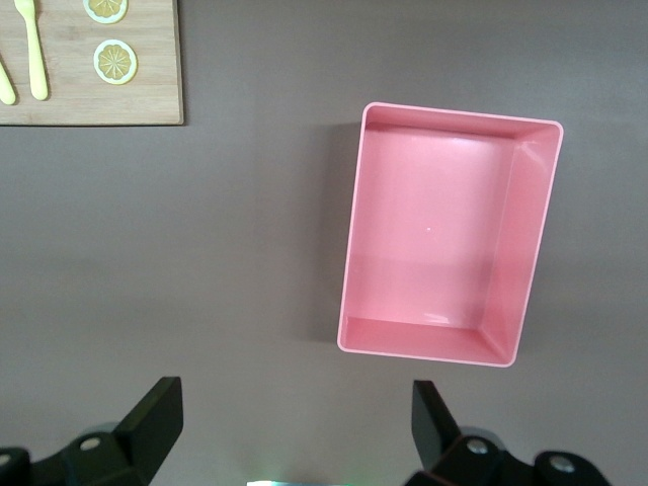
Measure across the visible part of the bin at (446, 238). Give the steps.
Actual size ≈ 25.5 cm
Opposite edges: (350, 225), (538, 246)
Size in the image = √((538 - 350)² + (246 - 225)²) = 189 px
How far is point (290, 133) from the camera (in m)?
0.571
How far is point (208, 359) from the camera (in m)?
0.643
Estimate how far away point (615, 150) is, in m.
0.562
